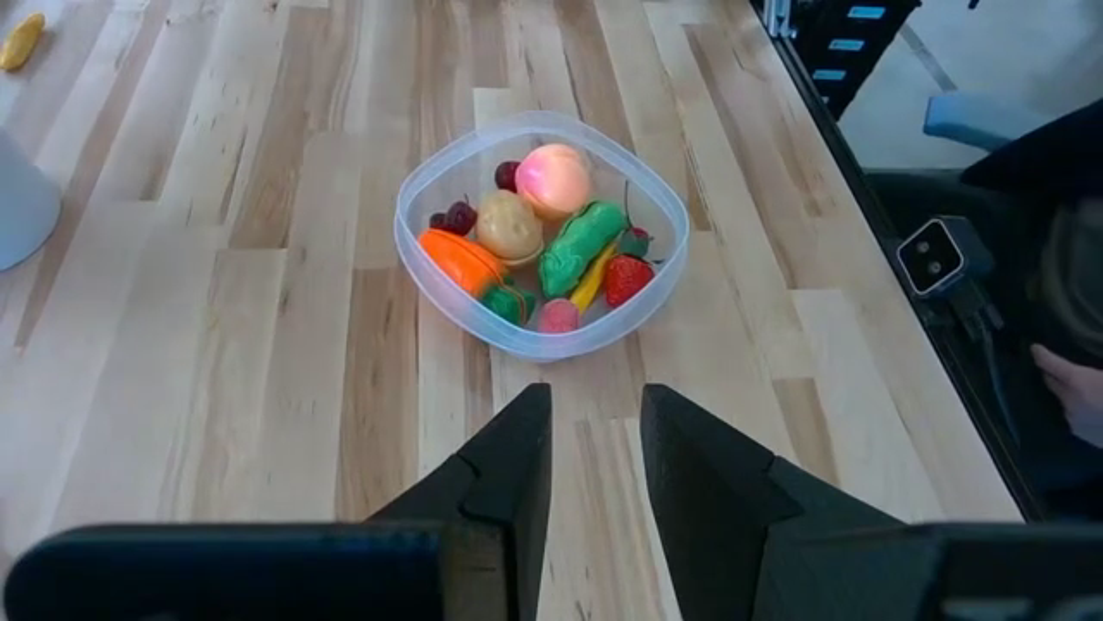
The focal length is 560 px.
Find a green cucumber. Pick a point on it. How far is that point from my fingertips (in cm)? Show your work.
Where the fingertips would meet: at (607, 414), depth: about 11.0 cm
Green cucumber: at (583, 247), depth: about 36.0 cm
Ahead = object depth - fingertip depth = 36.0 - 11.0 = 25.0 cm
Right of the fingertips: about 0.7 cm
Down from the fingertips: about -6.3 cm
Straight-line distance = sqrt(ahead^2 + right^2 + down^2) = sqrt(25.0^2 + 0.7^2 + (-6.3)^2) = 25.8 cm
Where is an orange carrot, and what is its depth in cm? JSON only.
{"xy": [459, 259], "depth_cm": 34.2}
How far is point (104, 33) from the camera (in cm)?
47.4
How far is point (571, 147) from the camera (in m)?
0.416
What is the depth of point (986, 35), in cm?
258.0
